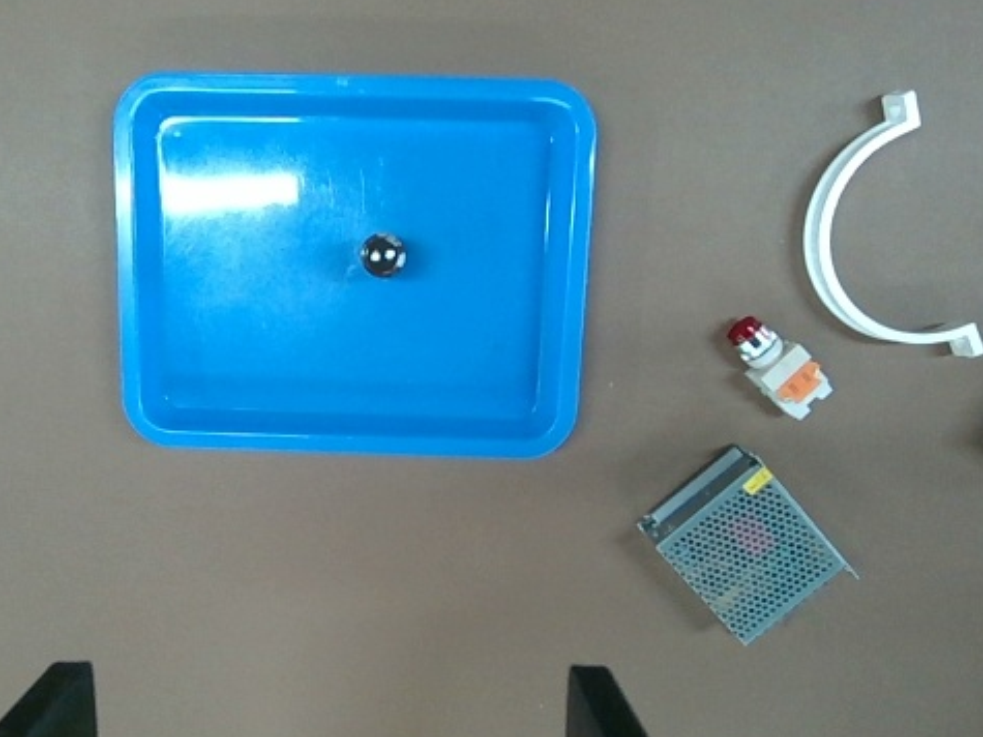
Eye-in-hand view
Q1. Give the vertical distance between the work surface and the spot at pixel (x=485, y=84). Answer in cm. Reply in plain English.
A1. Its height is 3.2 cm.

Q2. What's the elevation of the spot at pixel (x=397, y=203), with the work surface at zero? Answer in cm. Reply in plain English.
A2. It's 0.0 cm up.

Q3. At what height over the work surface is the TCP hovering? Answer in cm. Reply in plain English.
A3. The drop is 45.6 cm.

